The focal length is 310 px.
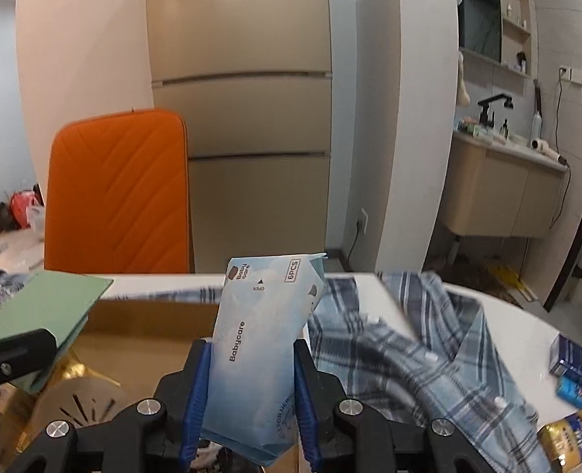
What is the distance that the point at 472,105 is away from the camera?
1325mm

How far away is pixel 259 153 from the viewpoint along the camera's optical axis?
0.890m

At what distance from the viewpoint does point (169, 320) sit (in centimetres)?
23.8

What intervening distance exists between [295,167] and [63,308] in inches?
32.87

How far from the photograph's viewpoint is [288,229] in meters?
1.025

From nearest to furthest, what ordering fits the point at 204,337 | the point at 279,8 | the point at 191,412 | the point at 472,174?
the point at 191,412 → the point at 204,337 → the point at 279,8 → the point at 472,174

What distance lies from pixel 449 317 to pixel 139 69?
4.712 feet

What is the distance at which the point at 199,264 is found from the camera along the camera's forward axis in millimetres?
1056

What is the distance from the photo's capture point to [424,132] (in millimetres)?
977

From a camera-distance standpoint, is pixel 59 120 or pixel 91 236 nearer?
pixel 91 236

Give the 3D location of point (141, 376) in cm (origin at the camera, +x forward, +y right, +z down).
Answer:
(20.5, -11.6, 11.0)

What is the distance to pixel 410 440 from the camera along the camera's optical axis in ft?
0.205

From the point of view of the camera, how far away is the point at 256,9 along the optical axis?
68.4cm

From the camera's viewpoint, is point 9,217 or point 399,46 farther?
point 9,217

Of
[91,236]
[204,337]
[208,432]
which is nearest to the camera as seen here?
[208,432]

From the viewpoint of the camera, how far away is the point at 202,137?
84.6cm

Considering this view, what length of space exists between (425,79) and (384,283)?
880 mm

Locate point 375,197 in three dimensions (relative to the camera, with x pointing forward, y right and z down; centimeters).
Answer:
(120.2, 34.0, -15.7)

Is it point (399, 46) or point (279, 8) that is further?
point (399, 46)

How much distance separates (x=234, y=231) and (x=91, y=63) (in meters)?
1.078

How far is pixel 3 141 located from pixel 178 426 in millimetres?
3357

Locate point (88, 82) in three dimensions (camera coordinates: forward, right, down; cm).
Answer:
(109.0, -90.3, -75.9)

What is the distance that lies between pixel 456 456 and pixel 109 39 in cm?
159.2
